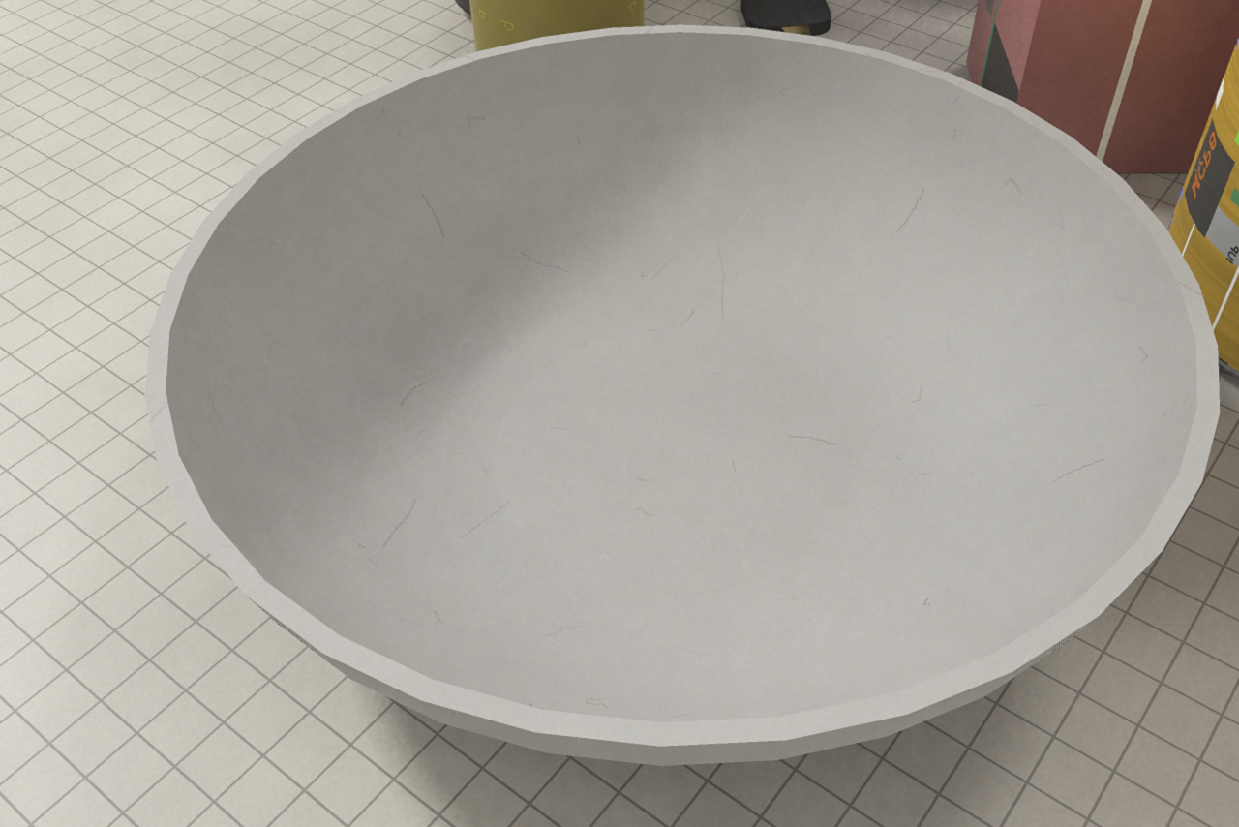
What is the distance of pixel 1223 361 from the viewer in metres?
0.232

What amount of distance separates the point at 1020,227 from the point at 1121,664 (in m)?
0.082

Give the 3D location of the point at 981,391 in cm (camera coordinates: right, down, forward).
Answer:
(6.6, -0.4, 21.9)

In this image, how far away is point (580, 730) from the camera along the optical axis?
13.8cm

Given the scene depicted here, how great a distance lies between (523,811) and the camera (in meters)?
0.178

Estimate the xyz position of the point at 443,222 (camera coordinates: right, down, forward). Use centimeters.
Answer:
(-3.6, -3.9, 24.5)

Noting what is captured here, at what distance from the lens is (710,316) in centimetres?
24.7

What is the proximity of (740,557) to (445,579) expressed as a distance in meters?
0.050

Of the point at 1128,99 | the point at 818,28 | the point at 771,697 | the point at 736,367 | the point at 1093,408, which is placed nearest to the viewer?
the point at 771,697

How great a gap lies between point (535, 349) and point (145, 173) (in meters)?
0.122

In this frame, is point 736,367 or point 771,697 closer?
point 771,697

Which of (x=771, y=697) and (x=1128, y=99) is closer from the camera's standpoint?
(x=771, y=697)

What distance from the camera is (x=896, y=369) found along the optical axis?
232 mm

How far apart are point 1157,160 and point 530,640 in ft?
0.625

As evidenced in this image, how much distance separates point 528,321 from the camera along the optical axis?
0.246 m

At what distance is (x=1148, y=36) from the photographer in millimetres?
259

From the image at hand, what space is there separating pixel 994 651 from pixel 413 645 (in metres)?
0.082

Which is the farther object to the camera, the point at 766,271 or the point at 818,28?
the point at 818,28

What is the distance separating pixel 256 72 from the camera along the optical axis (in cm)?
32.8

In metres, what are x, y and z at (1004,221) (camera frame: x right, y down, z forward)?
(0.073, -0.036, 0.228)

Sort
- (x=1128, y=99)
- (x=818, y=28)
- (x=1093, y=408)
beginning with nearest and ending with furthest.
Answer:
(x=1093, y=408)
(x=1128, y=99)
(x=818, y=28)

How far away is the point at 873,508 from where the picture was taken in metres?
0.210

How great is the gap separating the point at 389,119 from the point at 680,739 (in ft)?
0.481
